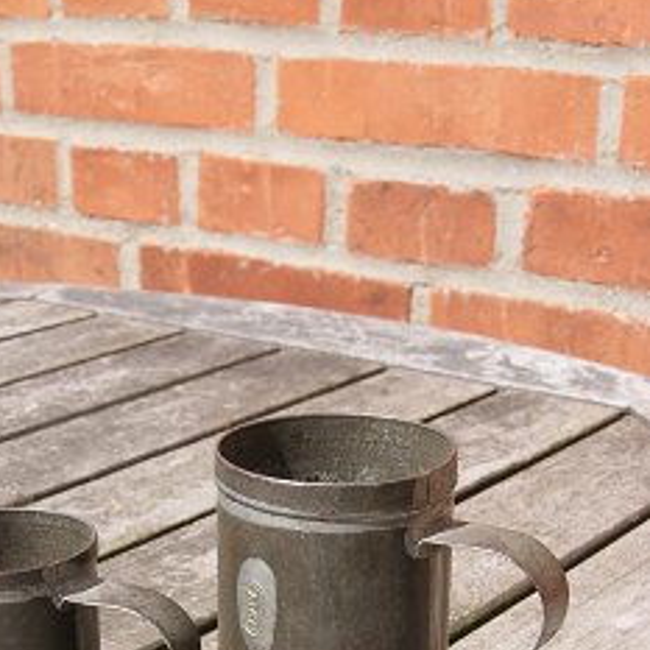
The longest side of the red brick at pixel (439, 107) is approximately 21.9 cm.
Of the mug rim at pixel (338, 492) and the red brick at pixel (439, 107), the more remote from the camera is the red brick.
